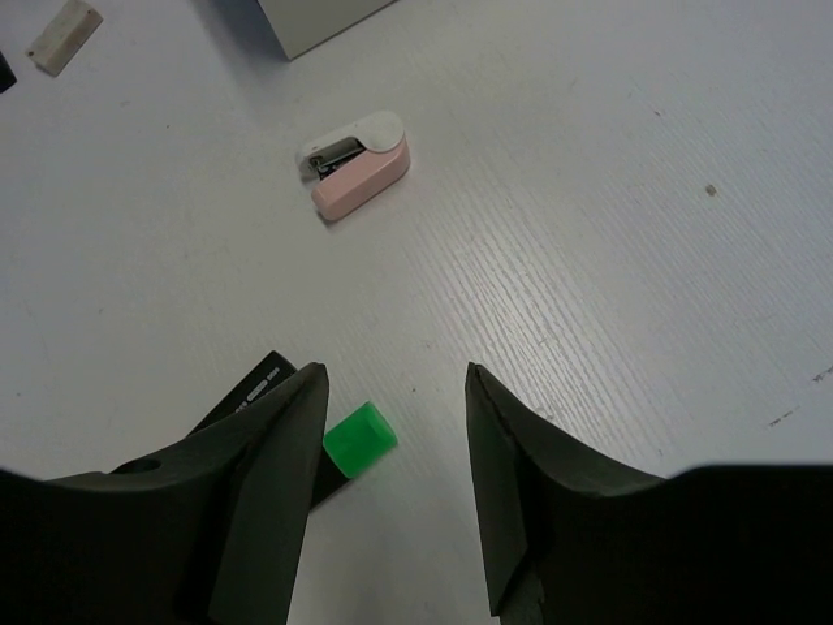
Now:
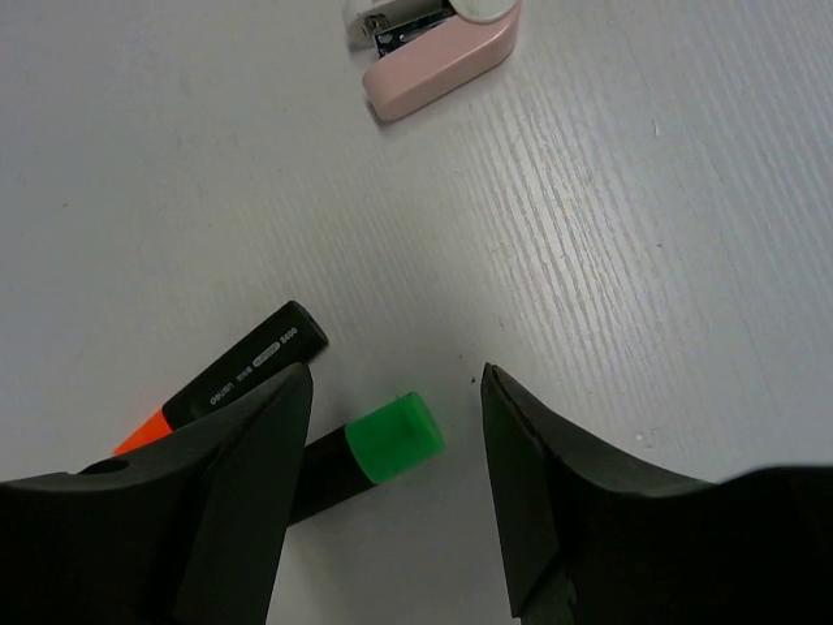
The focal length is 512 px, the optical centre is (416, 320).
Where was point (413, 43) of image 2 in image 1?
[341, 169]
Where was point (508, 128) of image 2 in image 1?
[413, 215]
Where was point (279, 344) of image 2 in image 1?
[266, 381]
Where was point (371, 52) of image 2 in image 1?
[316, 180]
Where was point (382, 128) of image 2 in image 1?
[328, 227]
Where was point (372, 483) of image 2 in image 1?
[347, 479]
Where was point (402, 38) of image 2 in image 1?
[334, 167]
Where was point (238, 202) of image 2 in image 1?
[230, 289]
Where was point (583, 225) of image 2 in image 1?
[473, 269]
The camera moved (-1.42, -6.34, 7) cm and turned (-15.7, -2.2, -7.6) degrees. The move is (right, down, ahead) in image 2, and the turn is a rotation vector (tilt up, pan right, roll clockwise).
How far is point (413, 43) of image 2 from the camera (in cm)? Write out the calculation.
In image 1: (341, 169)
Lens distortion: small
With the camera's turn undone = (341, 169) rotated by (15.7, 2.2, 7.6) degrees = (386, -9)
Parallax in y = -9 - 43 = -52 px
Pixels from centre = -9 - 320 = -329 px
Depth = (focal length × move down - pixels from centre × move ahead) / parallax = (512 × (-6.34) - (-329) × 7) / (-52) = (-3246.08 - (-2303)) / (-52) = -943.08 / (-52) = 18.1 cm
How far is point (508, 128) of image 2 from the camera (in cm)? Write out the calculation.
In image 1: (413, 215)
Lens distortion: small
With the camera's turn undone = (413, 215) rotated by (15.7, 2.2, 7.6) degrees = (459, 58)
Parallax in y = 58 - 128 = -70 px
Pixels from centre = 58 - 320 = -262 px
Depth = (focal length × move down - pixels from centre × move ahead) / parallax = (512 × (-6.34) - (-262) × 7) / (-70) = (-3246.08 - (-1834)) / (-70) = -1412.08 / (-70) = 20.2 cm
